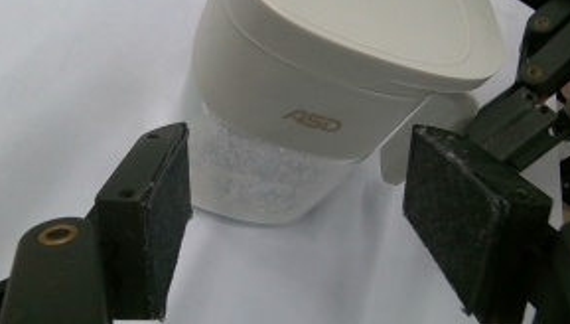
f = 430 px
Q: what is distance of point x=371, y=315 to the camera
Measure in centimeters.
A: about 20.3 centimeters
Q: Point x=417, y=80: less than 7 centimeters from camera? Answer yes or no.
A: no
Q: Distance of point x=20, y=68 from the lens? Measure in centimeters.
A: about 19.2 centimeters
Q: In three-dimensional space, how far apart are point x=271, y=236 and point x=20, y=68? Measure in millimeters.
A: about 142 millimeters
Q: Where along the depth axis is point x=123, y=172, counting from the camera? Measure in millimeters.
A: about 81 millimeters
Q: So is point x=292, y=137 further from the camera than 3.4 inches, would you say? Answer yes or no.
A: yes
